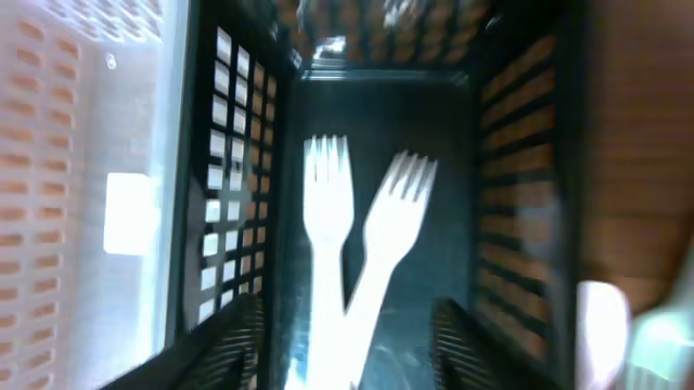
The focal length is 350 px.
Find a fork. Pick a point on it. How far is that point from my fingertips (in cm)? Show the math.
Where the fingertips would meet: pixel (343, 322), depth ≈ 9.5 cm
Fork: pixel (398, 206), depth ≈ 18.2 cm
Forward = object depth - fingertip depth = 18.2 - 9.5 = 8.7 cm
Right of the fingertips ≈ 2.8 cm
Down from the fingertips ≈ -2.8 cm
Total distance = √(forward² + right² + down²) = √(8.7² + 2.8² + (-2.8)²) = 9.6 cm
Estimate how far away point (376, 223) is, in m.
0.183
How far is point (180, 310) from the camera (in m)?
0.118
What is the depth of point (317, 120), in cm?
19.5
